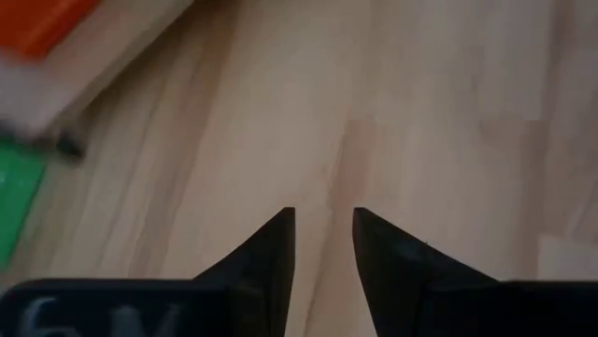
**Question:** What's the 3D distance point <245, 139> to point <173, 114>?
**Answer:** 2.6 inches

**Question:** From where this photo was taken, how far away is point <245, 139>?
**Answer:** 9.3 inches

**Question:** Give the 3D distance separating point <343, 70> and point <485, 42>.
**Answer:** 4.4 inches

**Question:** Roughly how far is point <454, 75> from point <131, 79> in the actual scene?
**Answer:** 10.4 inches

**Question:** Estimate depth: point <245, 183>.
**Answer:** 9.0 inches

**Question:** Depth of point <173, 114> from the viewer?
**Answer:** 9.7 inches

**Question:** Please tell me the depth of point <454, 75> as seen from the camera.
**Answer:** 9.0 inches

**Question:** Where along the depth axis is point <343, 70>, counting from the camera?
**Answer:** 9.4 inches

